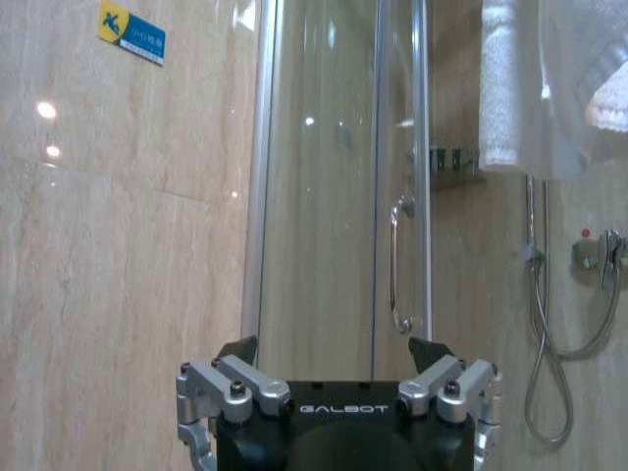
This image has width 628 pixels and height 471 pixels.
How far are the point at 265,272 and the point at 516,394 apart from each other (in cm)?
80.8

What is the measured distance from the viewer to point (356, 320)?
0.547 m

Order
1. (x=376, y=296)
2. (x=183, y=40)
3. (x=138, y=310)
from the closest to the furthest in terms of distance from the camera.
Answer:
1. (x=376, y=296)
2. (x=138, y=310)
3. (x=183, y=40)

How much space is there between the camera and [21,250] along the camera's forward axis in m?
0.540

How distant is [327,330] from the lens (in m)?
0.611

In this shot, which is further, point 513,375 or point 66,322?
point 513,375

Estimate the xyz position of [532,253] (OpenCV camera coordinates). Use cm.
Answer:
(63.4, 3.7, 95.0)

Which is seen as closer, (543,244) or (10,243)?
(10,243)

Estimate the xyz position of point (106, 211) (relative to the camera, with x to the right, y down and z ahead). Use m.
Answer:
(-0.413, -0.037, 0.619)

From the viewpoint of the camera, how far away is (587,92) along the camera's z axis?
29.1cm

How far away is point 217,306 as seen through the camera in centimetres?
75.0

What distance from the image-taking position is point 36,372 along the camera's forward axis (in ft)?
1.789

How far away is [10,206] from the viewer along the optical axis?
0.535m

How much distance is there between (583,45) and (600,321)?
2.595ft

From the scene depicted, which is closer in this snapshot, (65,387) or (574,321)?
(65,387)

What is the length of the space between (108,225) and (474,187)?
1.114 m

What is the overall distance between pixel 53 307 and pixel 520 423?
1185 mm

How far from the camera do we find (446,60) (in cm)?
133.5

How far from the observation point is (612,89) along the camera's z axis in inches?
12.33

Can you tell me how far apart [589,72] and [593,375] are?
2.690 feet

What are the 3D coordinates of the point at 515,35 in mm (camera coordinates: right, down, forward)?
(223, -171, 363)

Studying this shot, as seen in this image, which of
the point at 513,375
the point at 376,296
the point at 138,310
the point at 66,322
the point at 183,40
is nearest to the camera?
the point at 376,296

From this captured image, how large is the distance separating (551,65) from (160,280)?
697mm
